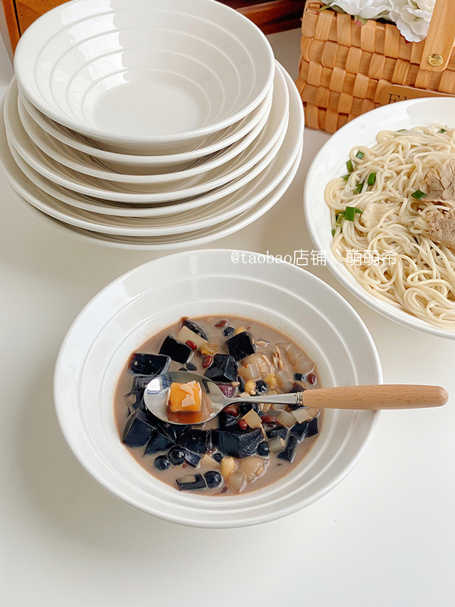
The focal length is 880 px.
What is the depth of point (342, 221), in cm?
70.2
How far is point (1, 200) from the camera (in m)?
0.727
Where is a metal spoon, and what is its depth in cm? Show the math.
Pixel: (296, 397)
Edge pixels: (144, 397), (447, 397)
Size in pixels = 447 - 144 = 303 px
True size ≈ 18.4 cm
Depth = focal length · true size / size in pixels = 880 · 18.4 / 303 = 53.4 cm
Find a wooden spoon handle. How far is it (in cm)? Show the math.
Pixel: (377, 397)
Edge pixels: (303, 398), (448, 396)
Size in pixels = √((448 - 303)² + (398 - 396)²) = 145 px
True size ≈ 8.6 cm
Depth = focal length · true size / size in pixels = 880 · 8.6 / 145 = 52.2 cm
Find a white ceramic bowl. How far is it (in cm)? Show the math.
Pixel: (161, 309)
Edge pixels: (54, 382), (379, 373)
Size in pixels = √((379 - 54)² + (382 - 373)²) = 325 px
True size ≈ 21.1 cm
Depth = focal length · true size / size in pixels = 880 · 21.1 / 325 = 57.1 cm
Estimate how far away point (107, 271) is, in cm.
67.7
